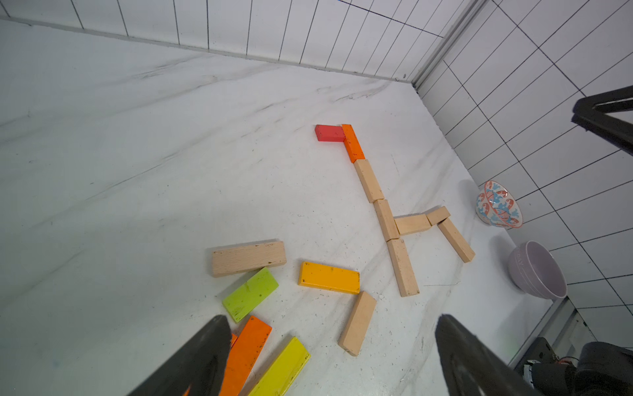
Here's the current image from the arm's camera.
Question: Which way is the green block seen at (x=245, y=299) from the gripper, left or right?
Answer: Should be left.

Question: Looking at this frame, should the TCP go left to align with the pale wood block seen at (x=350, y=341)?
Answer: nope

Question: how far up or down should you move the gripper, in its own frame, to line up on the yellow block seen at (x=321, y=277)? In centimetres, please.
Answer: The TCP, moving up or down in gripper coordinates to center on the yellow block seen at (x=321, y=277), needs to go 14.4 cm down.

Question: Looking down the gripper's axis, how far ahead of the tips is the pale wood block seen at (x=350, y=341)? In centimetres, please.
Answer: 11.8 cm along the approach axis.

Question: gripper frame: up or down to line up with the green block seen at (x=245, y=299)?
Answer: In the gripper frame, pointing straight at the green block seen at (x=245, y=299) requires the gripper to move down.

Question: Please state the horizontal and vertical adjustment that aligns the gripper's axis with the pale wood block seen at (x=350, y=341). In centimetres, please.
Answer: You'd move 3.0 cm to the right and 19.8 cm down.

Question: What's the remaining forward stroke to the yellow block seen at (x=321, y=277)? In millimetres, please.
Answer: It's 170 mm.

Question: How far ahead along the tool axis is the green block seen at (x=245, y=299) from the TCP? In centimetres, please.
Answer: About 12.2 cm, forward only.

